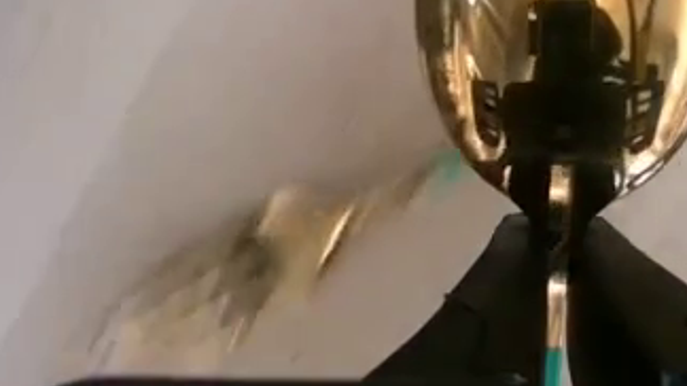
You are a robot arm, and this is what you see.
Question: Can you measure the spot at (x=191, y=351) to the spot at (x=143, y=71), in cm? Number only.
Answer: 7

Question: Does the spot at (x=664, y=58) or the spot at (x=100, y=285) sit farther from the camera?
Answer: spot at (x=100, y=285)

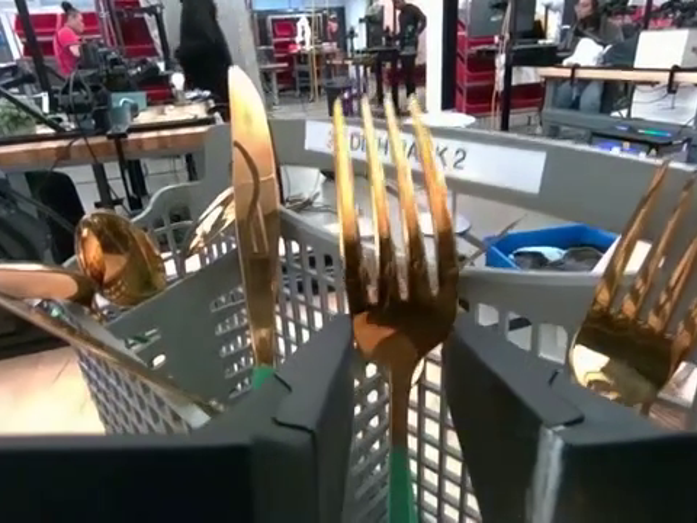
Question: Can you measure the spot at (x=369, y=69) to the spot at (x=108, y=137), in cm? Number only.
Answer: 427

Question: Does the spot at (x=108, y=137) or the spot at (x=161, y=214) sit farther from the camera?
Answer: spot at (x=108, y=137)

